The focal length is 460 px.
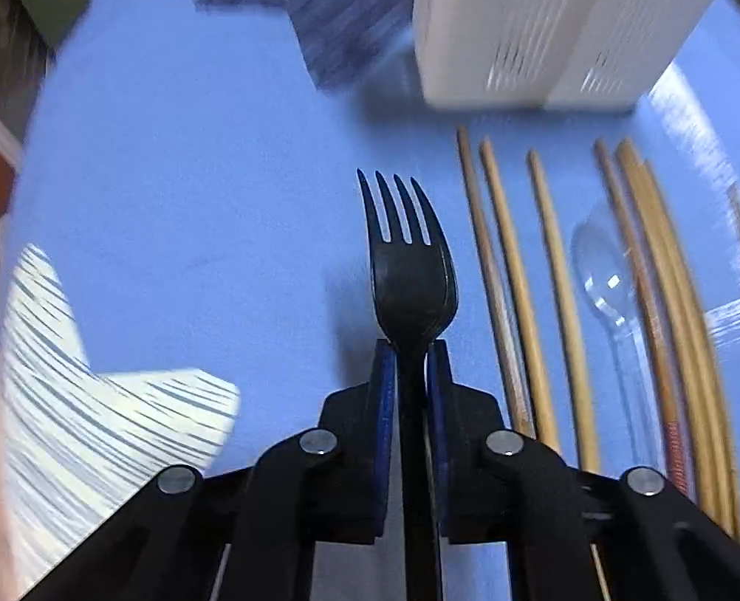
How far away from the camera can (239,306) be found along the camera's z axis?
0.608 ft

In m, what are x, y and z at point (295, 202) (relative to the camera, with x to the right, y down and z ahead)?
(-0.034, -0.043, 0.200)

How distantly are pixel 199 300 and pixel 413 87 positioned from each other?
0.500 ft

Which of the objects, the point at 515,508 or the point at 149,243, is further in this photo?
the point at 149,243

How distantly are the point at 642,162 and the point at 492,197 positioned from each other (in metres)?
0.10

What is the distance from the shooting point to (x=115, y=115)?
21.8 centimetres

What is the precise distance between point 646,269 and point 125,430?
9.74 inches

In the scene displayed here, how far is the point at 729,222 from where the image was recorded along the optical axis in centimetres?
19.8

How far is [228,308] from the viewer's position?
7.29 inches

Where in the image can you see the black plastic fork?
(412, 270)

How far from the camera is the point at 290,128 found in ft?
0.70

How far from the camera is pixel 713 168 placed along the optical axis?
20.9 centimetres

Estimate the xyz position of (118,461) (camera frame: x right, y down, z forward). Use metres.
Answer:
(-0.107, 0.071, 0.164)

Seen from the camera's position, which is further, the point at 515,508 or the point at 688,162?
the point at 688,162

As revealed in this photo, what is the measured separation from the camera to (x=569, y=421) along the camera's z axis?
17.0cm

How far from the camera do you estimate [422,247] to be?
0.13 m

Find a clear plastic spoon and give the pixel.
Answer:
(604,277)

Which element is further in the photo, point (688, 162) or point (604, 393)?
point (688, 162)

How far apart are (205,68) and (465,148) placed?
15.7 cm
